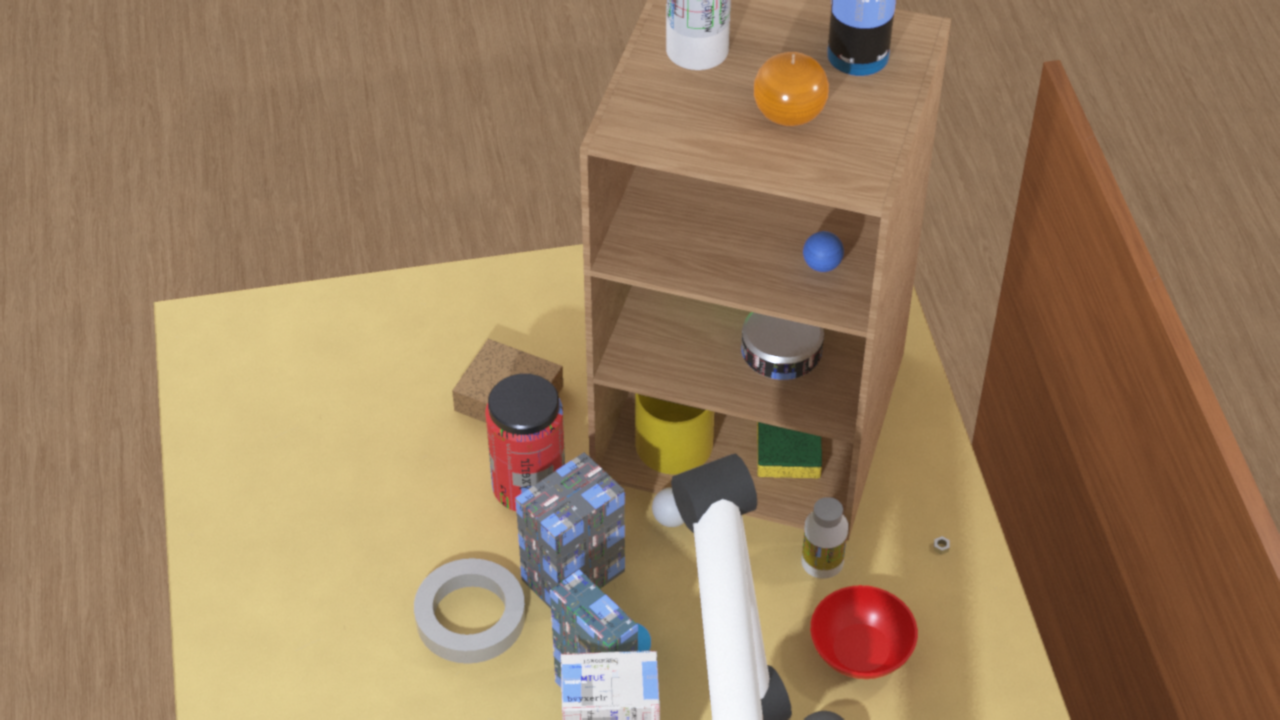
Depth estimate for the jar seen at 523,434, please.
224 cm.
If I'm looking through this camera, how far away is the surface at 851,414?
222 cm.
If I'm looking through this camera, how far away is the ball seen at 666,509?
231 cm.
I need to know which is nearer the camera, the mug seen at 672,434 or the surface at 142,288.
The mug seen at 672,434.
Estimate how far from the lens the surface at 1214,658 is.
226 cm.
Where along the depth axis is the surface at 578,566, counting from the camera?
222 cm.
Could you work out the distance between the jar seen at 523,434 and the mug seen at 672,434?
17 cm.
